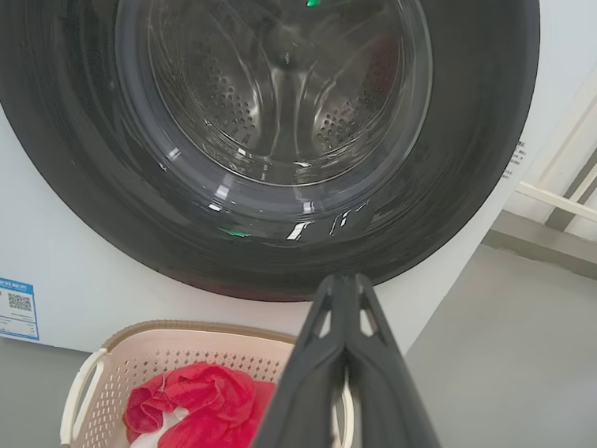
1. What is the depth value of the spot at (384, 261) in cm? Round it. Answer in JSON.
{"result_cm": 46}
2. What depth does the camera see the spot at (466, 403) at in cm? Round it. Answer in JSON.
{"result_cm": 74}
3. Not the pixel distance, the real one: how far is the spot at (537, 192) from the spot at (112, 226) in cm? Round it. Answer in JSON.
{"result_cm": 140}
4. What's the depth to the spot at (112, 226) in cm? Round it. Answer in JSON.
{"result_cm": 45}
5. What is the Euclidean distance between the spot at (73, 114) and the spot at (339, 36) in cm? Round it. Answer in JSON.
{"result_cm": 28}
